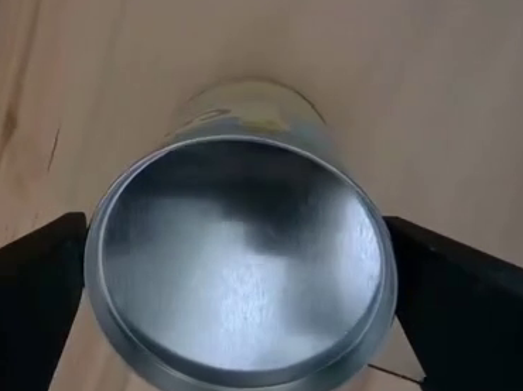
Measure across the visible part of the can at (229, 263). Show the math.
Real size ≈ 6.5 cm
Endpoints: (106, 338), (358, 187)
Size in pixels = sqrt((358 - 106)^2 + (338 - 187)^2) = 294 px
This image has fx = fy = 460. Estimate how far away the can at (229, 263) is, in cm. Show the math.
Distance from the camera = focal length * real size / size in pixels = 460 * 6.5 / 294 = 10.2 cm
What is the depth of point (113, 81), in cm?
19.9
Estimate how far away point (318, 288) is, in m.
0.101
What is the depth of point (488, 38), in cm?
18.4
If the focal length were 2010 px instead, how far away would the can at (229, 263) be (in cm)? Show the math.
Distance from the camera = focal length * real size / size in pixels = 2010 * 6.5 / 294 = 44.4 cm
